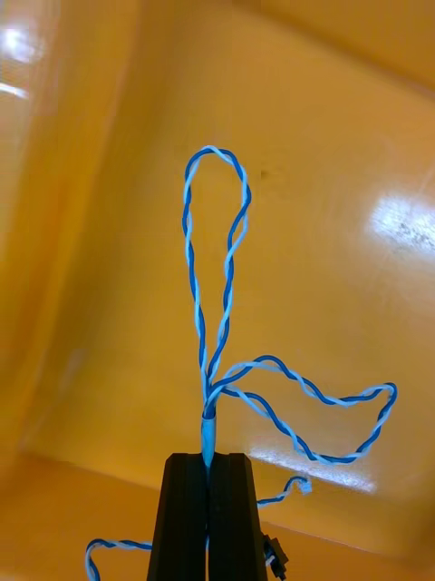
Prompt: Camera-to-spot at pixel (353, 329) range?
[1] 2 centimeters
[2] 20 centimeters
[3] 9 centimeters
[4] 4 centimeters
Response: 2

Prompt: Camera-to-yellow bin at (325, 118) range?
[1] 17 centimeters
[2] 10 centimeters
[3] 28 centimeters
[4] 47 centimeters
Response: 1

Prompt: Camera-to-spot at pixel (371, 162) range?
[1] 12 centimeters
[2] 25 centimeters
[3] 18 centimeters
[4] 35 centimeters
Response: 3

